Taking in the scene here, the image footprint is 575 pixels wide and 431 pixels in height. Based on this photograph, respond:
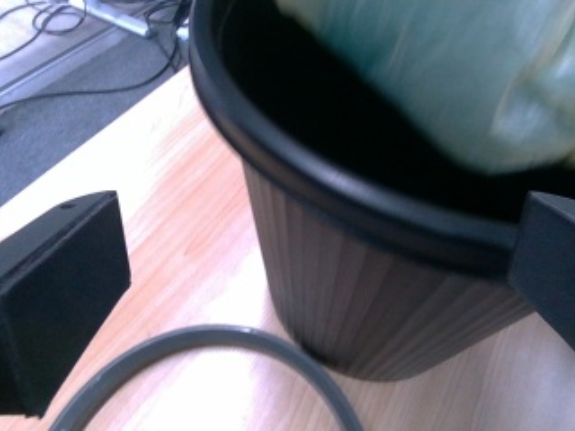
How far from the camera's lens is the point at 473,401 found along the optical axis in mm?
324

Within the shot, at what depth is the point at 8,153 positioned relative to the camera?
53.07 inches

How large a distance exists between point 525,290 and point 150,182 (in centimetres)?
43.4

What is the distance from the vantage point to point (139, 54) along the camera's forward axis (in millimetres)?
1685

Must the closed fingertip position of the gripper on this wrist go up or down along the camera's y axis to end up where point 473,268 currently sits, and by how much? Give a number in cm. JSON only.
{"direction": "down", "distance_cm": 1.9}

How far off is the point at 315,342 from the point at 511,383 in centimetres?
18.4

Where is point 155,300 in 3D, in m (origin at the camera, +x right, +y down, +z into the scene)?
(-0.127, 0.082, 0.376)

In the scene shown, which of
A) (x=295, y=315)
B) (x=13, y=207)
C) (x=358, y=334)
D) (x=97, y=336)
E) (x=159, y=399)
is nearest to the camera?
(x=358, y=334)

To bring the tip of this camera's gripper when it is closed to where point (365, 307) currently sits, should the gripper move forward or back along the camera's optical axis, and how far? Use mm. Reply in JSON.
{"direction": "forward", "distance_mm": 85}

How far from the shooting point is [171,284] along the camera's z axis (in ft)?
1.266

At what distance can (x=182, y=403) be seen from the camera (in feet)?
1.064

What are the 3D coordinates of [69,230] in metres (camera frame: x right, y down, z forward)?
(-0.041, 0.003, 0.075)

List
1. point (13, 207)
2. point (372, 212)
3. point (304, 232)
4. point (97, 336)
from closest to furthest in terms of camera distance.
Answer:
point (372, 212) < point (304, 232) < point (97, 336) < point (13, 207)

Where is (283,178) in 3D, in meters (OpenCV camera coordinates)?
(-0.001, -0.011, 0.122)

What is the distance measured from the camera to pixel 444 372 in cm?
33.8

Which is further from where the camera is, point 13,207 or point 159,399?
point 13,207

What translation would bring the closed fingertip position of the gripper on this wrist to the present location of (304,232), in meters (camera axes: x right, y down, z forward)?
(0.000, 0.012, 0.060)

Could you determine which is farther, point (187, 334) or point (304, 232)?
point (187, 334)

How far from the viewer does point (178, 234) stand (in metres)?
0.419

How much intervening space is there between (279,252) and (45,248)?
154mm

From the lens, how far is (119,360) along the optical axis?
327mm

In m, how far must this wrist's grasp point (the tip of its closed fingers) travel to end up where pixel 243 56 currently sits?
0.126

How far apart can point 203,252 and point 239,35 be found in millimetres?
255

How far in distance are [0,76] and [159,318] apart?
5.670 ft

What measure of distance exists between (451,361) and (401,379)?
5.4 cm

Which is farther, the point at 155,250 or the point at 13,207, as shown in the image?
the point at 13,207

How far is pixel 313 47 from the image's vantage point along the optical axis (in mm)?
241
